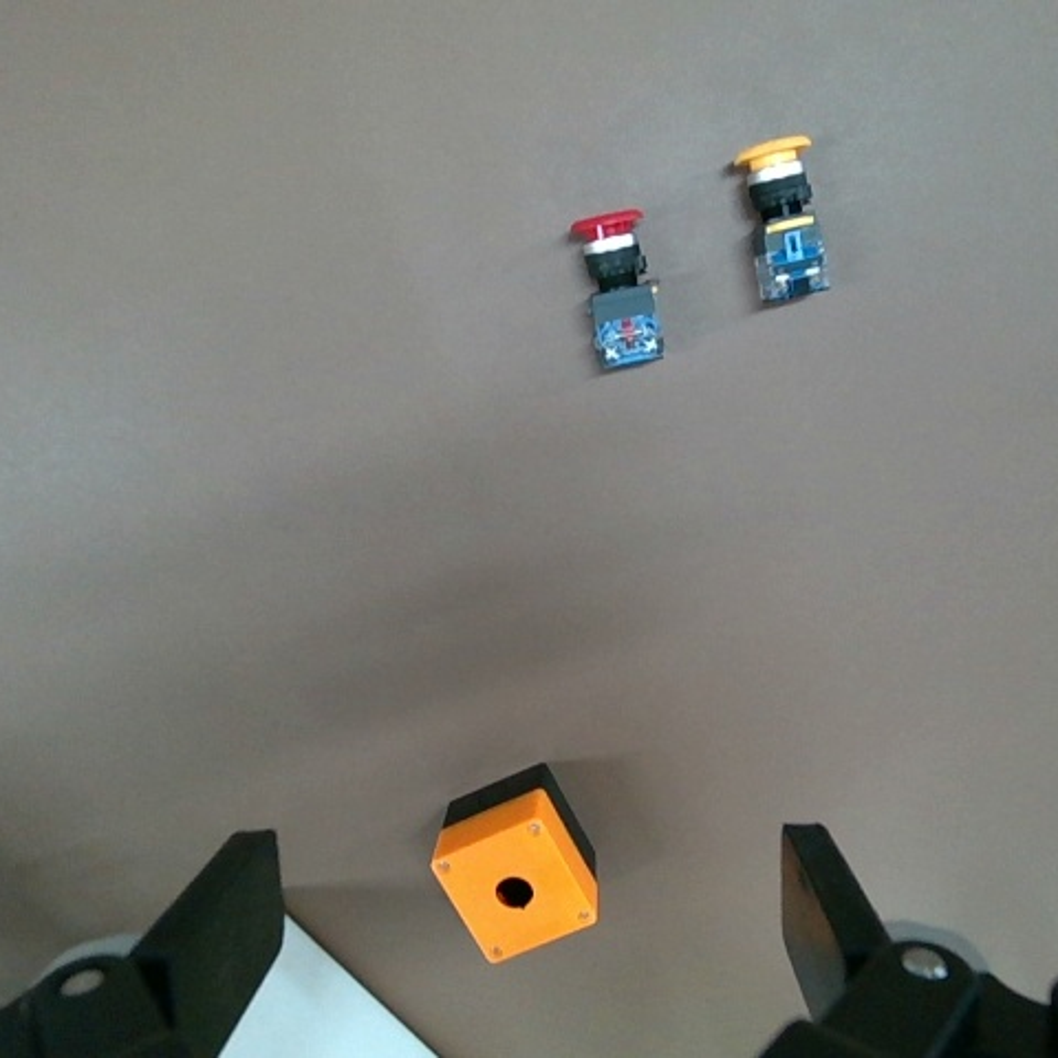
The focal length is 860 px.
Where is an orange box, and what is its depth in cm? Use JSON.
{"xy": [516, 860], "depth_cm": 48.6}
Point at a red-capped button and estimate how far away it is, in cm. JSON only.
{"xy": [605, 225], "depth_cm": 43.0}
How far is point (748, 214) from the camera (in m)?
0.456
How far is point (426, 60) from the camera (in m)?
0.437
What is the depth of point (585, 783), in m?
0.544
